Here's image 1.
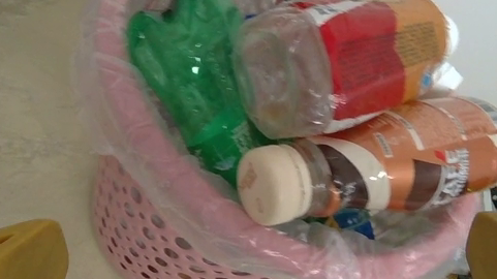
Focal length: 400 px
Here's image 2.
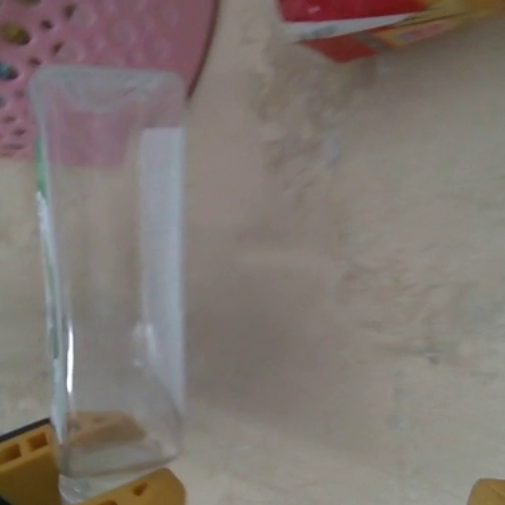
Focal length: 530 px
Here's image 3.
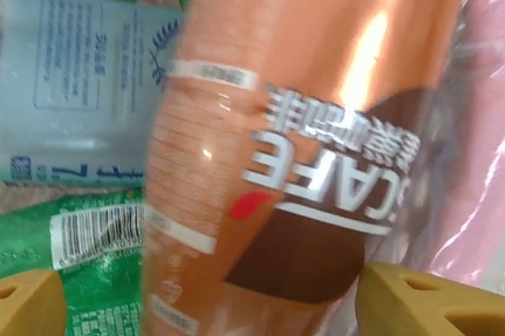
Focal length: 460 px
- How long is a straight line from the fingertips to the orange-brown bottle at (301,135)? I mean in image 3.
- Around 3.9 centimetres, I'd say.
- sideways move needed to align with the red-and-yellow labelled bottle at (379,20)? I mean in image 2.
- 5.8 centimetres right or so.
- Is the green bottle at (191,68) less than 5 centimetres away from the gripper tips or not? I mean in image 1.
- No.
